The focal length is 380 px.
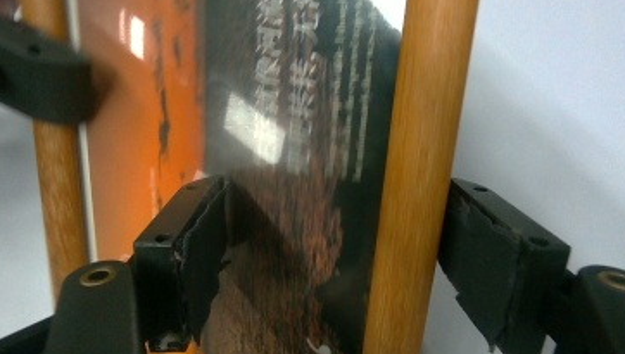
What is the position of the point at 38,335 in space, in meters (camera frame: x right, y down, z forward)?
(-0.047, 0.027, 0.061)

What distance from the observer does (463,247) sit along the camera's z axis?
83 mm

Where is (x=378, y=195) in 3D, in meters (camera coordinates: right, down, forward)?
(0.015, 0.004, 0.085)

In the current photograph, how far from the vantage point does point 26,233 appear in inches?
7.14

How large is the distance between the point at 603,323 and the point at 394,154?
0.141ft

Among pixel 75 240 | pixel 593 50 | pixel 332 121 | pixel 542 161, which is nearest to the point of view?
pixel 332 121

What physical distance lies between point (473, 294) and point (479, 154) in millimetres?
100

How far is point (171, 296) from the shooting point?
6.7 centimetres

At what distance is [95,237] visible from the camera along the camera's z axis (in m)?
0.112

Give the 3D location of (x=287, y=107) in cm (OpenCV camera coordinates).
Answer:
(-0.6, -1.6, 8.7)

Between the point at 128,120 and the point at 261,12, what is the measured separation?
0.045m

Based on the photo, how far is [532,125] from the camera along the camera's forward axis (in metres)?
0.168

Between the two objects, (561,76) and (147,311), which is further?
(561,76)

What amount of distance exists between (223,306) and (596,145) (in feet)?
0.522

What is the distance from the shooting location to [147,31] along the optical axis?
0.305ft

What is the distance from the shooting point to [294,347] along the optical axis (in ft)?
0.313

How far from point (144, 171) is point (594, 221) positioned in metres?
0.158

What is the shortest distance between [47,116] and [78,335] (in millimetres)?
57

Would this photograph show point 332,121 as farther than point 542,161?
No

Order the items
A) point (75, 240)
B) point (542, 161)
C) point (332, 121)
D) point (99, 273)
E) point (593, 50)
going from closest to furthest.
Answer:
point (99, 273) < point (332, 121) < point (75, 240) < point (542, 161) < point (593, 50)

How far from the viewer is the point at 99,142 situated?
10.2cm

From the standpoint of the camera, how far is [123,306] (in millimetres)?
55

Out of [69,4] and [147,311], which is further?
[69,4]
